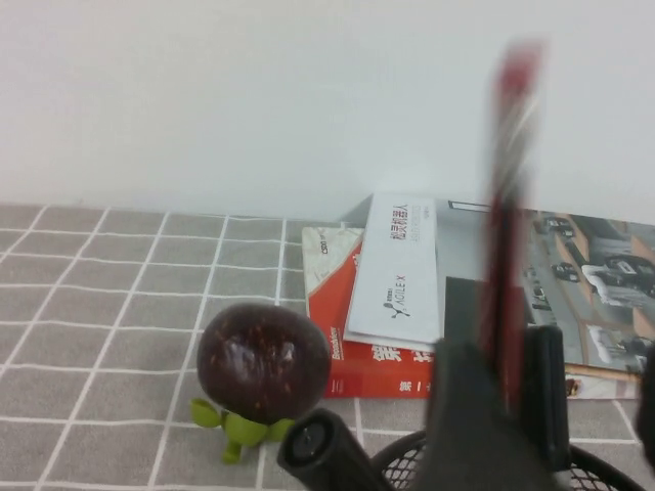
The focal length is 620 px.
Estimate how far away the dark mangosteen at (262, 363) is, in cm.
30.8
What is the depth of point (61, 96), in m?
0.482
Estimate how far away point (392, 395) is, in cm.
35.0
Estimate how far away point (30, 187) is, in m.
0.530
